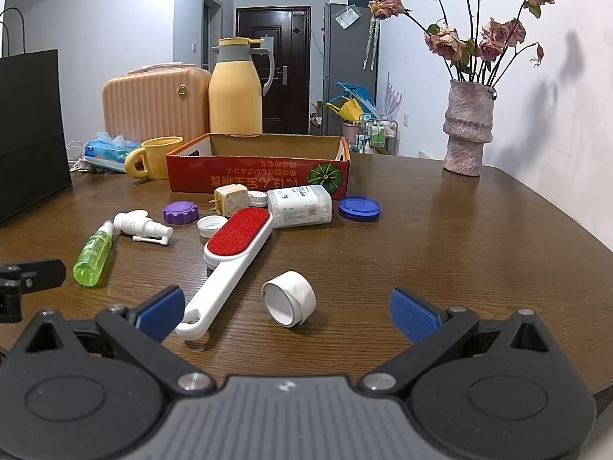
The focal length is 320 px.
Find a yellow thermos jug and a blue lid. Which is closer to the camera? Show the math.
Yellow thermos jug: pixel (236, 93), depth ≈ 71.8 cm
Blue lid: pixel (356, 208), depth ≈ 47.7 cm
Depths: 47.7 < 71.8
Closer to the camera: blue lid
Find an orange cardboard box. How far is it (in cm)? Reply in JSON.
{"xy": [260, 162], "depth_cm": 51.9}
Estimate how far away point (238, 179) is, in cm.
53.8
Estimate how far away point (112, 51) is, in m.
2.57
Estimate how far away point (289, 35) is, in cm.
427.2
